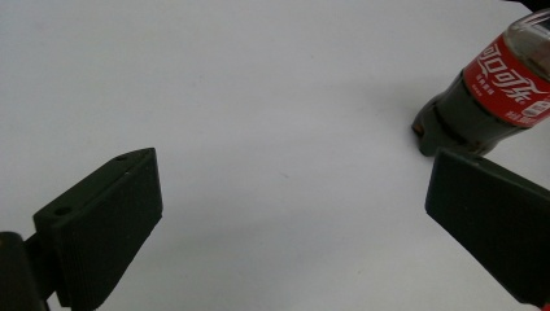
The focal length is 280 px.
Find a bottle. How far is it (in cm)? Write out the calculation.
Position in the image: (493, 104)
Endpoints: (470, 64), (529, 127)
Size in pixels = sqrt((529 - 470)^2 + (127 - 64)^2) = 86 px
True size: about 5.8 cm
Depth = focal length * true size / size in pixels = 280 * 5.8 / 86 = 18.9 cm
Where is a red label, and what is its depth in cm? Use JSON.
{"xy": [510, 91], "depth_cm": 17.8}
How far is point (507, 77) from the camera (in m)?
0.177
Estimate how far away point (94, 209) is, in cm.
6.2
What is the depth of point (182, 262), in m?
0.157
